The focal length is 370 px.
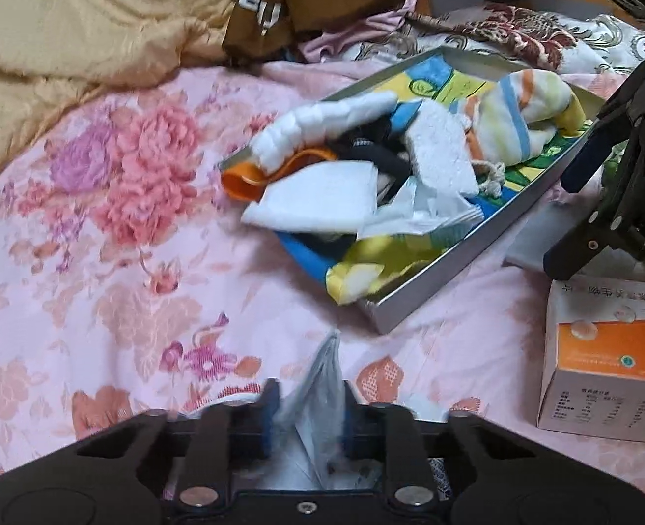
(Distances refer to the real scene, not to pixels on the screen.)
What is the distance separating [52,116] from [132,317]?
17.55 inches

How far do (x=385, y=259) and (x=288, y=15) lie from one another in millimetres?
537

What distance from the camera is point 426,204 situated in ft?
0.665

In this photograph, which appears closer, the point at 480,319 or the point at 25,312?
the point at 480,319

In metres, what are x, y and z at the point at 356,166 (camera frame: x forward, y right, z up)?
(0.252, 0.024, 0.067)

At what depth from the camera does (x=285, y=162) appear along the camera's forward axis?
0.263 metres

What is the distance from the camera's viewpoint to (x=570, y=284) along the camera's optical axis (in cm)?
16.2

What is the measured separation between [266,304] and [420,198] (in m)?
0.123

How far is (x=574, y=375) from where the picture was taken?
0.119 m

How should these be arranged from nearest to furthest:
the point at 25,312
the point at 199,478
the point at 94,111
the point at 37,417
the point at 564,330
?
the point at 199,478 < the point at 564,330 < the point at 37,417 < the point at 25,312 < the point at 94,111

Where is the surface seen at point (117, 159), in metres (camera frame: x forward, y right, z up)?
(0.436, -0.278, 0.149)

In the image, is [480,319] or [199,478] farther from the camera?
[480,319]

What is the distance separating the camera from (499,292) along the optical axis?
0.693 ft

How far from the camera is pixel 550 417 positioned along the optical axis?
0.134 metres

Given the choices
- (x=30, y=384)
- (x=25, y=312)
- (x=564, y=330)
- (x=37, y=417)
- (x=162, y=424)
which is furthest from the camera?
(x=25, y=312)

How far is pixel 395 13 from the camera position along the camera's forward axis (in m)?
0.477

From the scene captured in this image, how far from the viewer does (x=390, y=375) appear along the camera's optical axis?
18.4 cm

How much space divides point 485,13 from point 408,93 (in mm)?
217

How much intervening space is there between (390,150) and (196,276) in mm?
184

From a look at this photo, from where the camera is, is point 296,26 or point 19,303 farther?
point 296,26

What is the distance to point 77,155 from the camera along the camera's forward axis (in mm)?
428

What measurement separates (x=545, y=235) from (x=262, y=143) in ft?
0.683

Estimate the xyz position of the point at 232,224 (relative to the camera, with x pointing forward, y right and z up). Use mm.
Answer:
(336, -84, 37)
